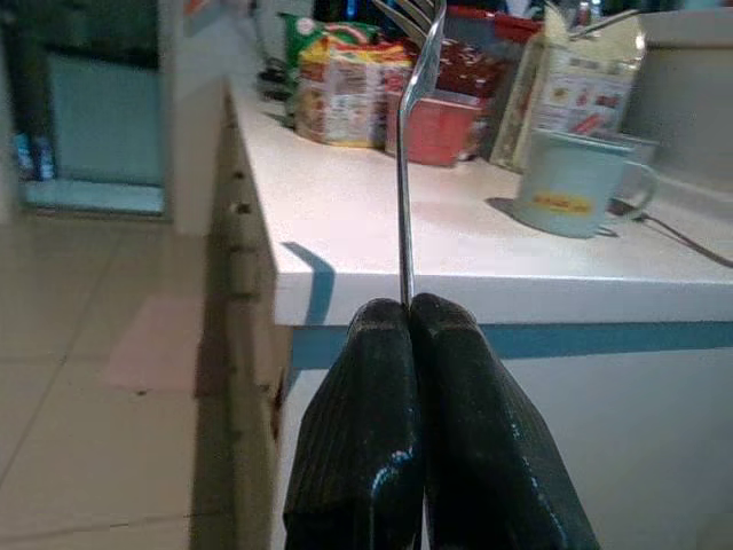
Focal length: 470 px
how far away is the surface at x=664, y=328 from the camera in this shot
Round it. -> 36 cm
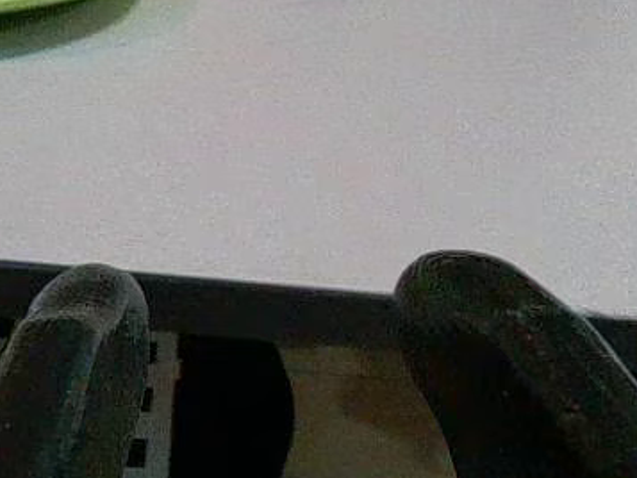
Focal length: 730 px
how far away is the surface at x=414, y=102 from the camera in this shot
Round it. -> 21 cm
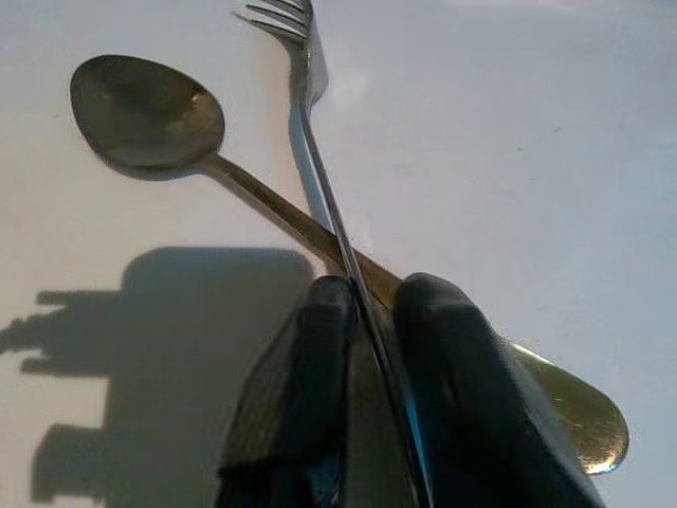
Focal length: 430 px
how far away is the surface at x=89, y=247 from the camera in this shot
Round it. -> 13 cm
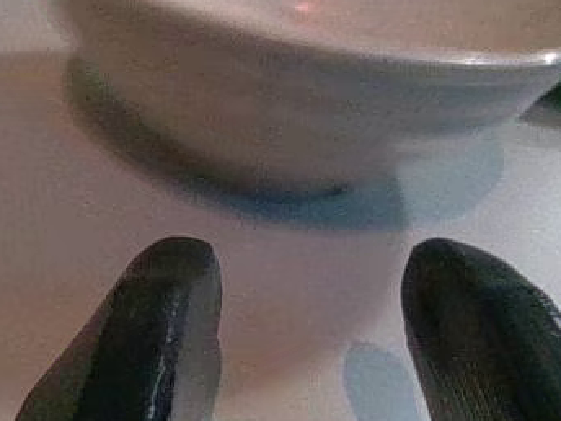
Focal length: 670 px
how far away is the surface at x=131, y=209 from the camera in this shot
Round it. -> 16 cm
